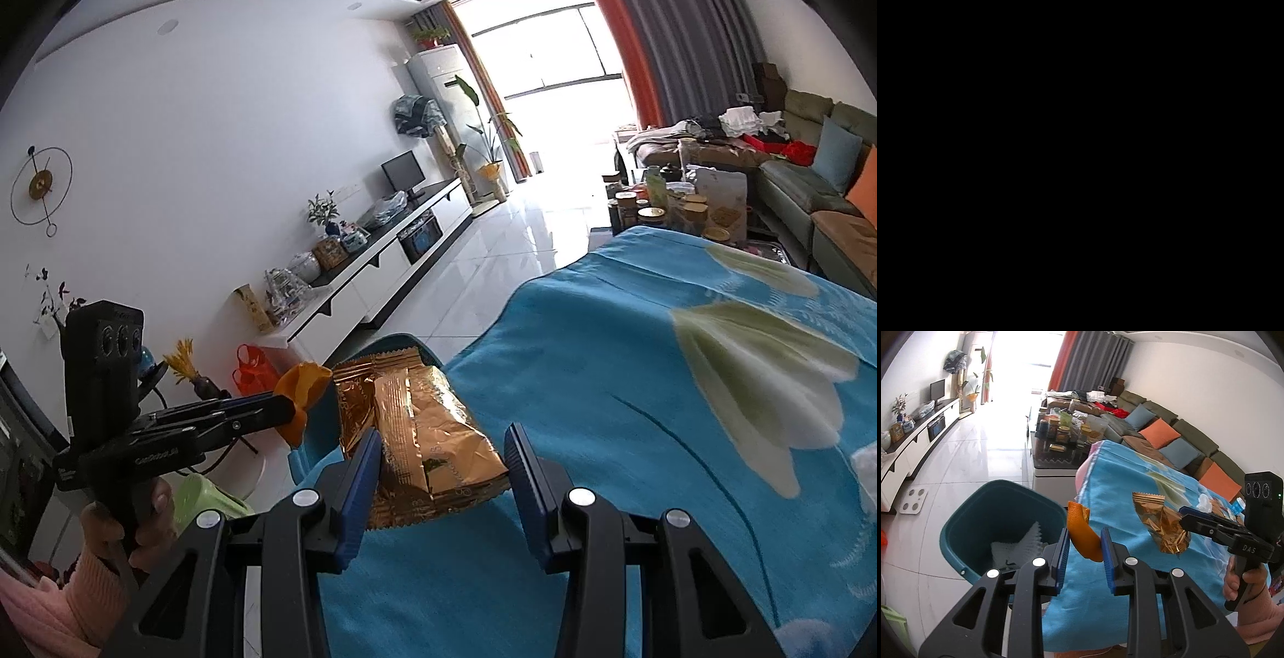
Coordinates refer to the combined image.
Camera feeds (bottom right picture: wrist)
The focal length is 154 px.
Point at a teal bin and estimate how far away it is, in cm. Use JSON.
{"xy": [957, 532], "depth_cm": 19.3}
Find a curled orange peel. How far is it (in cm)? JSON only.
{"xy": [1081, 532], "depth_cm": 12.1}
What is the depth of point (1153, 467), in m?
0.414
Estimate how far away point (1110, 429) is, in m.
2.030
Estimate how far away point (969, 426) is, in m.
1.718
